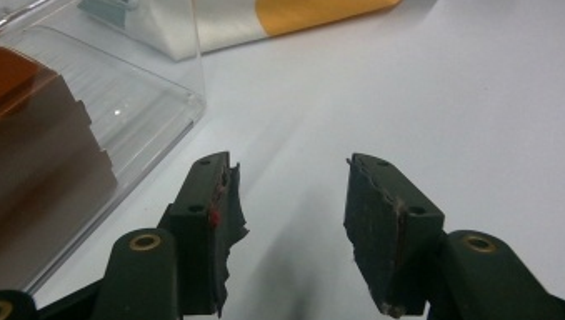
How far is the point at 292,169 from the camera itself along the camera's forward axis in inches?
5.98

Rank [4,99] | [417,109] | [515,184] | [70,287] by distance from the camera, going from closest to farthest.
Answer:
[4,99] → [70,287] → [515,184] → [417,109]

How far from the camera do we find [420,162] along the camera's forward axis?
0.524 ft

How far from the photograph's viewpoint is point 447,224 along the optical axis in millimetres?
142

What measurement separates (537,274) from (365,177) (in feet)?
0.30

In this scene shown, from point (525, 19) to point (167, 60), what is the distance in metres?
0.22

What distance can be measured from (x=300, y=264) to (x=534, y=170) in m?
0.11

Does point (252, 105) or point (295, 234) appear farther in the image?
point (252, 105)

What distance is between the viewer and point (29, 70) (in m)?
0.09

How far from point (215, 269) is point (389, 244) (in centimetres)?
3.7

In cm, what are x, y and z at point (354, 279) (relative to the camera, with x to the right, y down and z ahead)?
(2.5, 4.1, 12.5)

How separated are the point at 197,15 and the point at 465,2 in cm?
17.5

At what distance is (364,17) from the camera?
0.22m

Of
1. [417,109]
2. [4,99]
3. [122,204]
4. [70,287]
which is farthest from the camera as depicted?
[417,109]

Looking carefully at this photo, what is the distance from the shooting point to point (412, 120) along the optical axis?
0.17m

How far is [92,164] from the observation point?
0.12 metres

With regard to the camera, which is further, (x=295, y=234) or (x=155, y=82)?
(x=155, y=82)

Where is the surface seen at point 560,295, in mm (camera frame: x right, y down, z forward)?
(95, 47, 129)

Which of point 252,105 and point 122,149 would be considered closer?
point 122,149

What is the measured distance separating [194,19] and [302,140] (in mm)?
85

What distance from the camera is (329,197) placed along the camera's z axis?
0.476 feet

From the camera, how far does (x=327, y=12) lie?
20.2 centimetres

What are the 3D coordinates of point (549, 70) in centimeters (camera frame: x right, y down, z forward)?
(14.3, -4.8, 20.6)
